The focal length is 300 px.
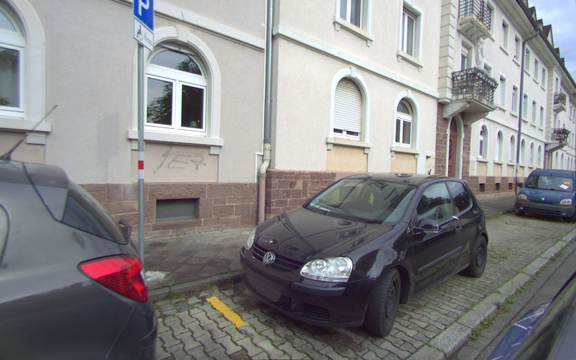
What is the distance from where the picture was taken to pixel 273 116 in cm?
661

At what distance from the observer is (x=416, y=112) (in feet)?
34.7

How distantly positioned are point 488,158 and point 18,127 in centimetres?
1790

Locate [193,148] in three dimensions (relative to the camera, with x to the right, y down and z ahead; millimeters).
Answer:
(-1726, -520, 5687)

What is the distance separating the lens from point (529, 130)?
20.5m

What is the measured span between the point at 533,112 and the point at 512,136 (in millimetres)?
5424

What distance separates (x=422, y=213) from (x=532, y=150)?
77.7ft

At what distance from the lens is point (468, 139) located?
1355 centimetres

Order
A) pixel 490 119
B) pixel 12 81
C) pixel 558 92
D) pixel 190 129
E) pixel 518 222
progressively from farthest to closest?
1. pixel 558 92
2. pixel 490 119
3. pixel 518 222
4. pixel 190 129
5. pixel 12 81

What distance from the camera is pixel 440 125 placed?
1170 centimetres

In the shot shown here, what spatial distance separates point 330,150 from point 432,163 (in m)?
5.79

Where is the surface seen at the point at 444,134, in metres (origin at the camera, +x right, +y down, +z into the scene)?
(6.36, -1.62, 11.78)

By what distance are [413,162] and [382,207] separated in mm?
6791

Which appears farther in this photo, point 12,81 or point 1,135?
point 12,81

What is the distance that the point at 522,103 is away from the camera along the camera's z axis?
19.1m

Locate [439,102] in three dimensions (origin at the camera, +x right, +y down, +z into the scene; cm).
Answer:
(597, -275, 1148)

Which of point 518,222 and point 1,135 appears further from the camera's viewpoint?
point 518,222

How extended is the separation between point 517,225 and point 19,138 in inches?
457

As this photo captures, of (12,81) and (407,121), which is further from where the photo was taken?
(407,121)

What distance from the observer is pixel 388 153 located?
9448 mm

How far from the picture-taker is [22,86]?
13.7 ft

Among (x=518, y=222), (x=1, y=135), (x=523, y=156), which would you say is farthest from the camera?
(x=523, y=156)

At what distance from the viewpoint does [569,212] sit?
984 cm
